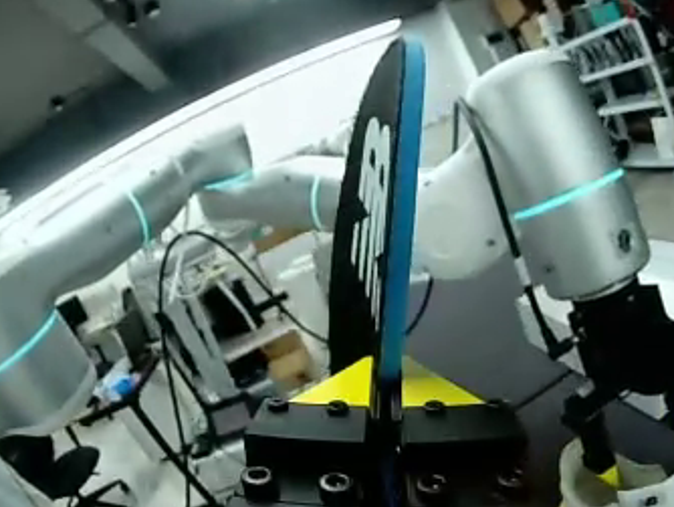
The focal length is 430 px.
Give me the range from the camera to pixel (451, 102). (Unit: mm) around 4876 mm
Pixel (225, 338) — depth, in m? around 4.813 m
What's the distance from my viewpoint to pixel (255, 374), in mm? around 2450 mm
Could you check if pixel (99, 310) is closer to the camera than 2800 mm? no
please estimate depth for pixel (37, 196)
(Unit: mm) around 4616 mm
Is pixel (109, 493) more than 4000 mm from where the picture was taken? no
